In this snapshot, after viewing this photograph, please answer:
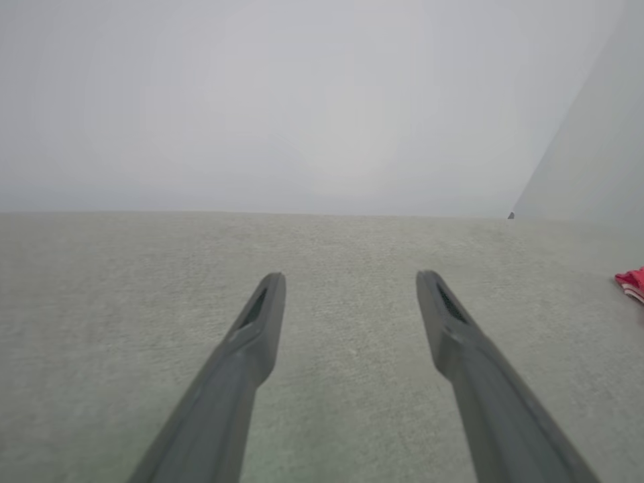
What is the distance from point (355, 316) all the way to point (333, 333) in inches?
0.78

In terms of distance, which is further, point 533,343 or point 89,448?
point 533,343

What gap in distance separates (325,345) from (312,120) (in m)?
0.338

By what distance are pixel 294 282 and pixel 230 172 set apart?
0.865 feet

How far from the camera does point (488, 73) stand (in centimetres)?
49.1

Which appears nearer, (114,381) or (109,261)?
(114,381)

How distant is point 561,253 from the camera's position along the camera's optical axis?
31.9cm

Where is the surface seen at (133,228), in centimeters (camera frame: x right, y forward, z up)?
(-14.9, 27.3, 1.1)

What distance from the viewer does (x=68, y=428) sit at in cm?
14.8

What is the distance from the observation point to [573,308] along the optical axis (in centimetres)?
24.7

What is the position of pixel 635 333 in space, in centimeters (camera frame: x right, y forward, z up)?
(24.5, 23.3, -7.3)

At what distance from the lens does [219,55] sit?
0.372 meters

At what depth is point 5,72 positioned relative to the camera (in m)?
0.323

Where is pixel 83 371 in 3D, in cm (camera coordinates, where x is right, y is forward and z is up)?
(-11.7, 17.0, -6.4)

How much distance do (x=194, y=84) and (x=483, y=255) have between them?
0.362 metres

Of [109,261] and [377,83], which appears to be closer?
[109,261]

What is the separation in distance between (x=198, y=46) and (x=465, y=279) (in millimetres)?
365

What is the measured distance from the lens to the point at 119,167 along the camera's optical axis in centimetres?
40.3

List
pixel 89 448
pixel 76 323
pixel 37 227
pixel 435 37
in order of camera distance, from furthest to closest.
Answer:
pixel 435 37
pixel 37 227
pixel 76 323
pixel 89 448

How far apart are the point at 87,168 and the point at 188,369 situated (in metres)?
0.331

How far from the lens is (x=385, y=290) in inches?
9.42

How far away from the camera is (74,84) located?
1.138 ft

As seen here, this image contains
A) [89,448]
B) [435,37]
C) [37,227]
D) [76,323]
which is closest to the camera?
[89,448]
